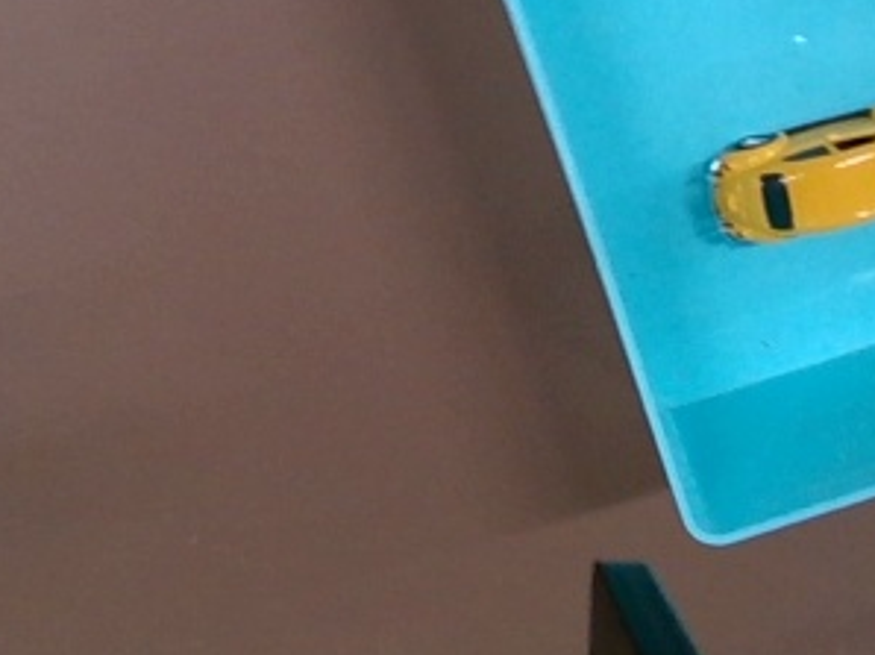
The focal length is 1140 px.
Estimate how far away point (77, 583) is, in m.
0.584
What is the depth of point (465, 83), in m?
0.513
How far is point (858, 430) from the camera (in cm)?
48.5
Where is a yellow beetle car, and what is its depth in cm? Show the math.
Pixel: (829, 174)
Opposite edges: (822, 122), (849, 224)
Size in pixels = sqrt((849 - 822)**2 + (224 - 122)**2) = 106 px
Physical size ~ 4.5 cm
Depth = focal length * physical size / size in pixels = 1140 * 4.5 / 106 = 48.4 cm
